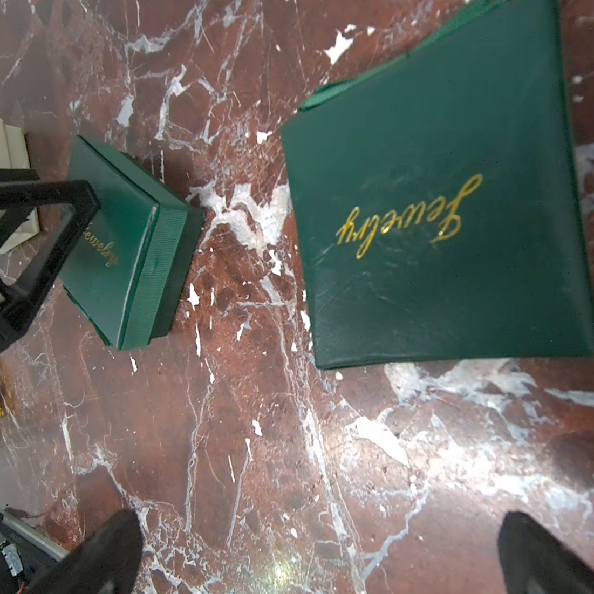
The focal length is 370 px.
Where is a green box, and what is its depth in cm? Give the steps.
Position in the image: (125, 270)
Edges: (94, 325), (142, 169)
Size in pixels = sqrt((142 - 94)^2 + (325 - 169)^2) = 163 px
True size ≈ 9.1 cm
Distance from the camera = focal length * true size / size in pixels = 370 * 9.1 / 163 = 20.7 cm
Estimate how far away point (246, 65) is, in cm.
18.1
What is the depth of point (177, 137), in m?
0.21
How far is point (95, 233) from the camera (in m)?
0.21
